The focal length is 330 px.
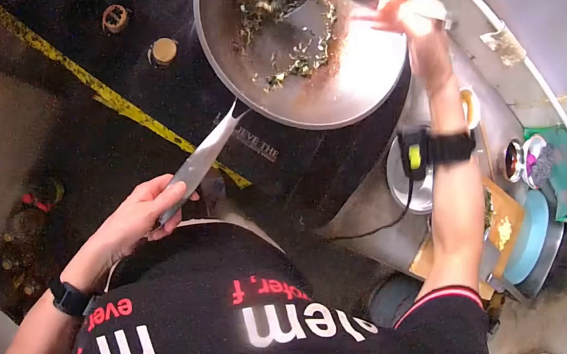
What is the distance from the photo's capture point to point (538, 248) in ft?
3.093

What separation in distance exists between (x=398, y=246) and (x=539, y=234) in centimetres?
77.2

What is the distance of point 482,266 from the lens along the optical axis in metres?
0.746

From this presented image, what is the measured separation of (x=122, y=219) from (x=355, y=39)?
1.572 feet

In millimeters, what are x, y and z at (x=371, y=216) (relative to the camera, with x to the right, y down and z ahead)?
(175, 82, 649)

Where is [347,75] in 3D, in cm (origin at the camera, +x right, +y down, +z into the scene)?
(11.1, -17.1, 54.3)

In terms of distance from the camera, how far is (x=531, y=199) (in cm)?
95.2

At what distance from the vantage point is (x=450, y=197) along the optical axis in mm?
356

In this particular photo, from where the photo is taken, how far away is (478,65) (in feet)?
2.266

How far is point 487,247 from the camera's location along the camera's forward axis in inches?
29.33

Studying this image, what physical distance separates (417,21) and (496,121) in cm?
61.8

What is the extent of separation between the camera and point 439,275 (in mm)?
320

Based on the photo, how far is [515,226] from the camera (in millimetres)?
765

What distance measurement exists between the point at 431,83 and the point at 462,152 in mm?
87

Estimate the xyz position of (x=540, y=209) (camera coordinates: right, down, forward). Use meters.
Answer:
(0.942, 0.171, 0.946)

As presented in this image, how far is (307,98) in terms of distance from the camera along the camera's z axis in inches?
20.99
